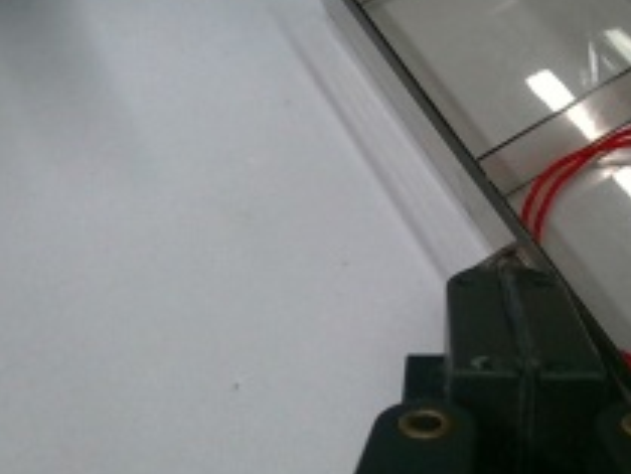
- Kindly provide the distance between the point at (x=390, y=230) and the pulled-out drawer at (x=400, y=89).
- approx. 4.0 centimetres
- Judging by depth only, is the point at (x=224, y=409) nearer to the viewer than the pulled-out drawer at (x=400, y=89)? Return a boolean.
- true
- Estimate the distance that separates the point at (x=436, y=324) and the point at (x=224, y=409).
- approx. 4.7 centimetres
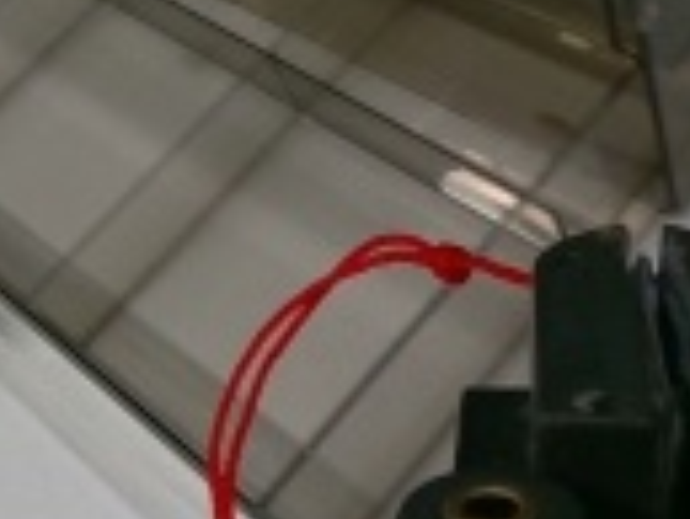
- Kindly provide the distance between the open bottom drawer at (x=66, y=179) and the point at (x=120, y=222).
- approx. 2.0 centimetres
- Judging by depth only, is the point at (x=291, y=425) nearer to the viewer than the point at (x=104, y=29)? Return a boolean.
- true
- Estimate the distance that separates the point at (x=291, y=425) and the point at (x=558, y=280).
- approx. 12.1 centimetres
